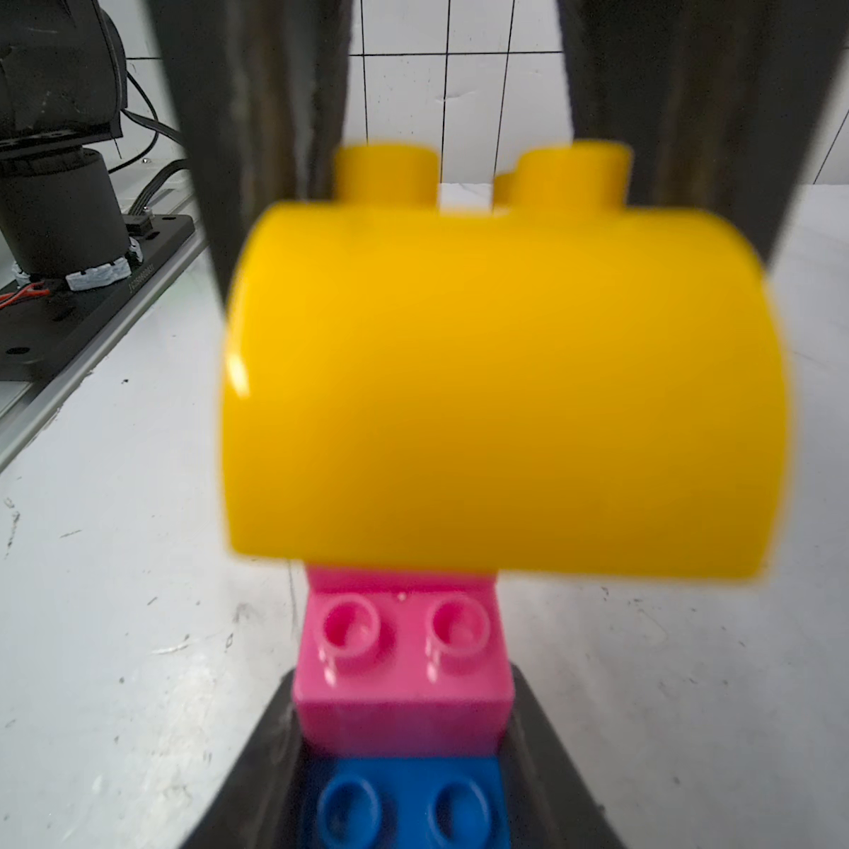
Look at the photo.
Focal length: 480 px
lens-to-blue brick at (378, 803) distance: 0.07 metres
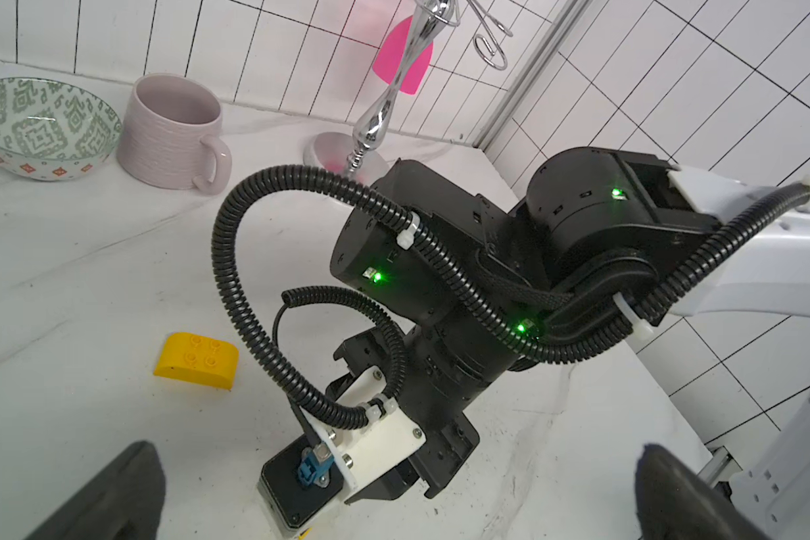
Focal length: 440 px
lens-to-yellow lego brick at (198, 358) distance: 0.38 metres
